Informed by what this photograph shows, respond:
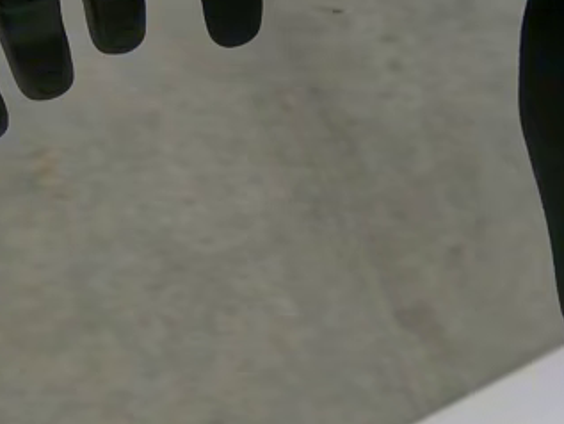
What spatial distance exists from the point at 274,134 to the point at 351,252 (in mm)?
142

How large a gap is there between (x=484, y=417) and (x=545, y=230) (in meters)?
0.217

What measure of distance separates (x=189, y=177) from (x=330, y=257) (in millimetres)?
164

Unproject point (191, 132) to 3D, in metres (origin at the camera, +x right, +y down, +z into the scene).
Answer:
(-0.088, -0.076, 0.688)

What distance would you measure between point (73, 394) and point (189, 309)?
0.142 m

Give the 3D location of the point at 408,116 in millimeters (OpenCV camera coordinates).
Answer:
(128, -95, 734)

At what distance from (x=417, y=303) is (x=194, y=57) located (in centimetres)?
33.7

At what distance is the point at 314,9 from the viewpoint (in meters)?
0.712

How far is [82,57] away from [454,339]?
47.4cm

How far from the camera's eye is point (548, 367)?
73.6 cm

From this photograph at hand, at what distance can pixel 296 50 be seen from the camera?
709 mm

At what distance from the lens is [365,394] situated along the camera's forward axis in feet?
2.394

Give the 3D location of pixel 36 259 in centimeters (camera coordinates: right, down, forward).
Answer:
(-23.5, 4.5, 65.7)

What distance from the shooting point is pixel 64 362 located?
66.5 centimetres

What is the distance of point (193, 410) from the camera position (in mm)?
692

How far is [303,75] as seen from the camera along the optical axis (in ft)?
2.331

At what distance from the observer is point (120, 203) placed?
2.210 ft

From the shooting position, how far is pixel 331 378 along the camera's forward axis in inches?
28.42
